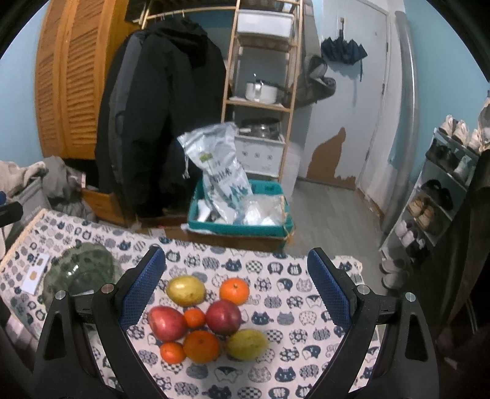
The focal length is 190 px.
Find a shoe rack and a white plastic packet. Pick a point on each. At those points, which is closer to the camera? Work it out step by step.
Shoe rack: at (392, 248), depth ≈ 90.7 cm
White plastic packet: at (210, 146), depth ≈ 61.9 cm
Comparison: 61.9 < 90.7
Closer to the camera: white plastic packet
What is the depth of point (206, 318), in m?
0.299
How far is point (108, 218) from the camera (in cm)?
92.8
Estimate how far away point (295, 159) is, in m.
1.133
